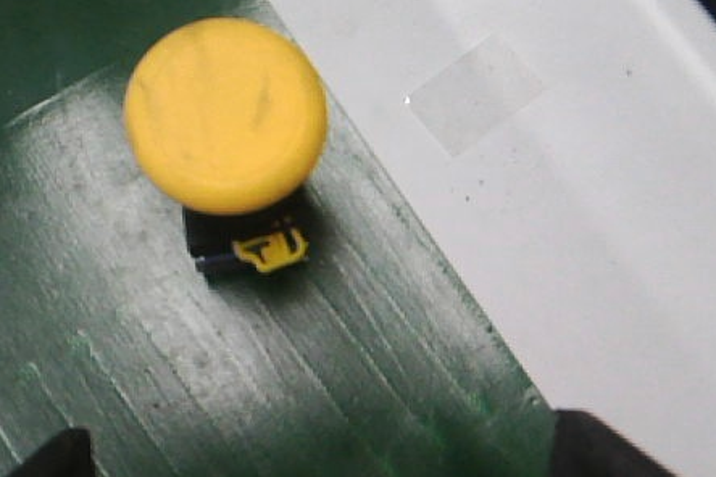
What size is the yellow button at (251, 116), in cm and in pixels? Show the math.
True size ≈ 3.8 cm
Edge pixels: (126, 116), (326, 116)
Apparent size = 326 - 126 = 200 px
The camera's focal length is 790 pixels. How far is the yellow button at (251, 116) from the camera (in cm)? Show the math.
Distance from the camera = focal length × true size / apparent size = 790 × 3.8 / 200 = 15.0 cm
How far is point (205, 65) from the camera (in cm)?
15.1
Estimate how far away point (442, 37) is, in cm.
31.1
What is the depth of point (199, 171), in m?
0.147
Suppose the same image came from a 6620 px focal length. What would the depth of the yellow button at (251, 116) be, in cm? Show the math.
Distance from the camera = focal length × true size / apparent size = 6620 × 3.8 / 200 = 125.8 cm
